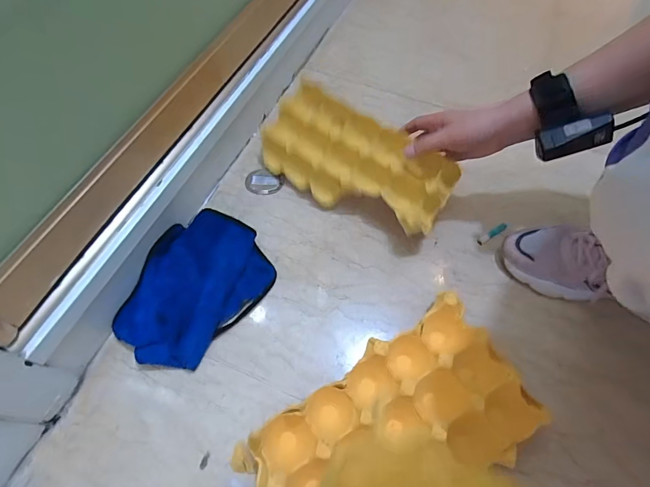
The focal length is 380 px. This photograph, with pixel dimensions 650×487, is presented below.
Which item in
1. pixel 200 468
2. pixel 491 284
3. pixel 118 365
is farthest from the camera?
pixel 491 284

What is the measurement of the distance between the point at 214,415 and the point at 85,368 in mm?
164

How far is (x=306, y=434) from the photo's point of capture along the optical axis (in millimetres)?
384

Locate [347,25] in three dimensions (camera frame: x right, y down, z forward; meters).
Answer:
(0.047, -0.444, 0.774)

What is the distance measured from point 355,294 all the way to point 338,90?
15.50 inches

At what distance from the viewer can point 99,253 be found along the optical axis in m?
0.410

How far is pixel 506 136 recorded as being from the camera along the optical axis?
0.441 m

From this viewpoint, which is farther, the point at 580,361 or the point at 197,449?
the point at 580,361

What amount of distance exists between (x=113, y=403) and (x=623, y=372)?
0.592 metres

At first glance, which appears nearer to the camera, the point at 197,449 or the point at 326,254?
the point at 197,449

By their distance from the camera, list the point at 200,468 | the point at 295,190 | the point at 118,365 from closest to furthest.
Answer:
the point at 200,468 → the point at 118,365 → the point at 295,190

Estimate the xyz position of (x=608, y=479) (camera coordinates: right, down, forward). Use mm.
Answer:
(298, 248, 400)

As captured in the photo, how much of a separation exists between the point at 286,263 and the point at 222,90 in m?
0.250

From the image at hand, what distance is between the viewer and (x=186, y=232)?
495 millimetres

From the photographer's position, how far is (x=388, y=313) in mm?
490

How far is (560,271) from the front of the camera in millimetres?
470

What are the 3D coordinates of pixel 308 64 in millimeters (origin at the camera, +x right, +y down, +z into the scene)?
(-31, -338, 716)

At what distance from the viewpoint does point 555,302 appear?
1.616 ft

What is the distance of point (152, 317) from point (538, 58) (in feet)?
3.272

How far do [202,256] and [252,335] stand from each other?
118 mm

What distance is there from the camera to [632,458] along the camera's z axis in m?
0.409

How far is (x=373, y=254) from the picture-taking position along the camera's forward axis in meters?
0.530

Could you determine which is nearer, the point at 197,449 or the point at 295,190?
the point at 197,449
